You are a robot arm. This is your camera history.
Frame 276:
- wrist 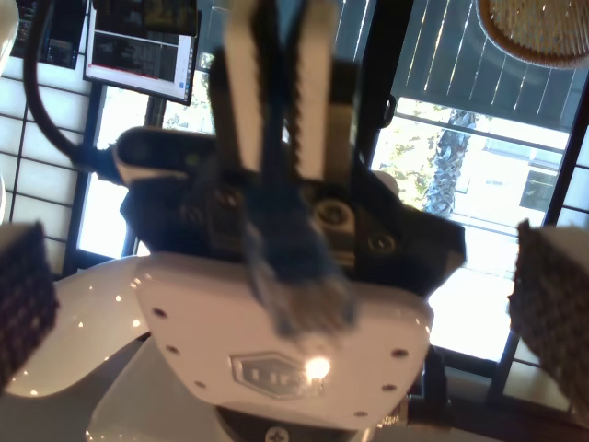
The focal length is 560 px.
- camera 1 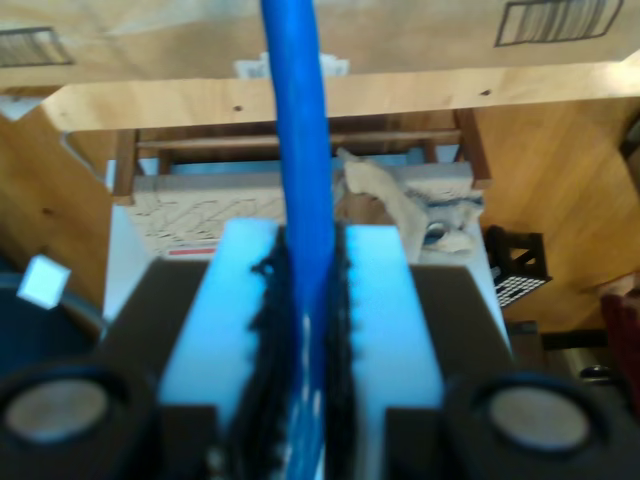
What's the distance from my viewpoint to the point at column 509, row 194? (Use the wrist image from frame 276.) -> 9.1 feet.
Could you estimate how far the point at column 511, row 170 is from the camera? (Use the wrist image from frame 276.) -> 8.9 feet.
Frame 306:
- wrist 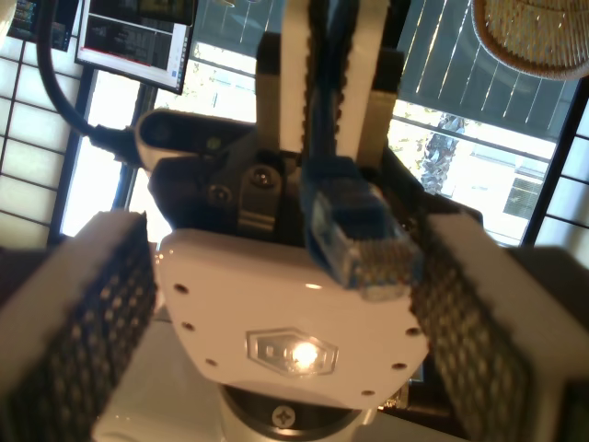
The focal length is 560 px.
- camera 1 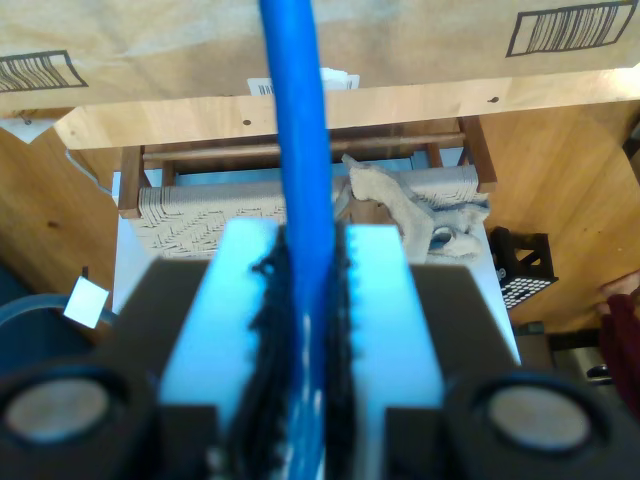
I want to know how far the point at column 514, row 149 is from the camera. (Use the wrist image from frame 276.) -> 8.8 feet.
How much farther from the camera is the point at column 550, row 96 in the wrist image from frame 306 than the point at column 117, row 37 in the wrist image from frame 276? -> 1.9 feet.
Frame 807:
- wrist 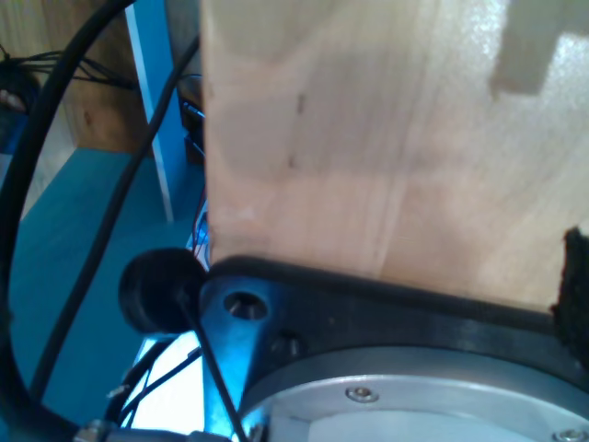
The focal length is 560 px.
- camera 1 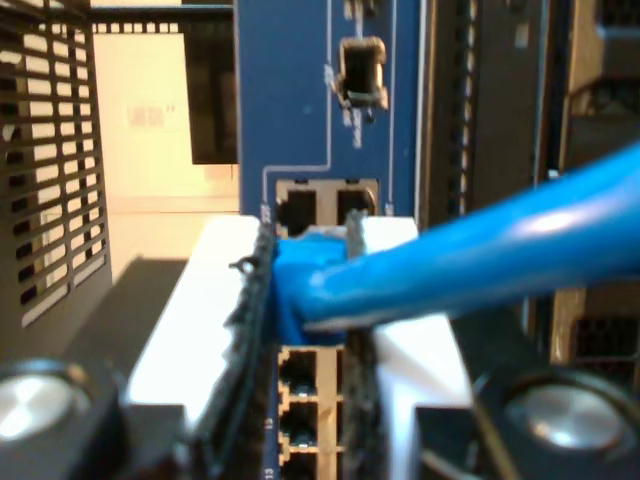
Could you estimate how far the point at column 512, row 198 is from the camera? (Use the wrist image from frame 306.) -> 8.9 feet.
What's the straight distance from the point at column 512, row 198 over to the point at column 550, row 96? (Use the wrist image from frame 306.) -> 1.6 feet.
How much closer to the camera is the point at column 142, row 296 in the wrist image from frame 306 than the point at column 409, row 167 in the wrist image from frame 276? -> 9.2 feet.
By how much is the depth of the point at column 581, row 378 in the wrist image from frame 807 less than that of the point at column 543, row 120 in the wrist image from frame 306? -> 8.2 feet.
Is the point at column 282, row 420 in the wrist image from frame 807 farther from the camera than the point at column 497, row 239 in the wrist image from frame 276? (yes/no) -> No.
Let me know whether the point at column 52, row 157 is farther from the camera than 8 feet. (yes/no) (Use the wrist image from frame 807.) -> No.
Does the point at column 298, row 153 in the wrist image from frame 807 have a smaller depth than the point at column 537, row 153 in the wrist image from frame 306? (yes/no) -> Yes.
